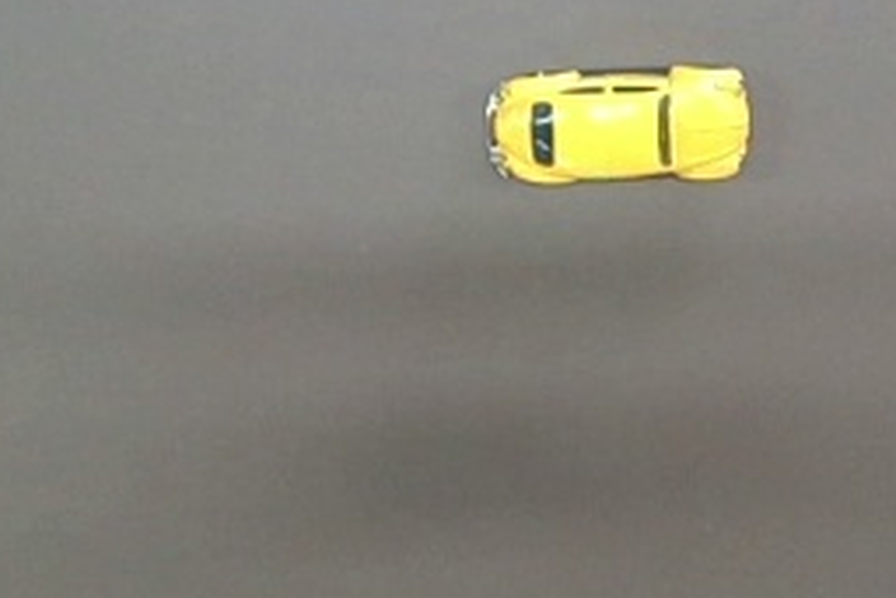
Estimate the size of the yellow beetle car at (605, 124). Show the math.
True size ≈ 10.7 cm
Endpoints: (488, 127), (747, 121)
Apparent size = √((747 - 488)² + (127 - 121)²) = 259 px
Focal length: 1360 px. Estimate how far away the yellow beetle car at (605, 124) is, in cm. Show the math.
Depth = focal length × true size / apparent size = 1360 × 10.7 / 259 = 56.2 cm
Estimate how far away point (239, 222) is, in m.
0.585
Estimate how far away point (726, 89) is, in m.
0.563
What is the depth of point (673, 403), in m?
0.607
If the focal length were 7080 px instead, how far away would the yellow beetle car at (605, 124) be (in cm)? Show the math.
Depth = focal length × true size / apparent size = 7080 × 10.7 / 259 = 292.5 cm
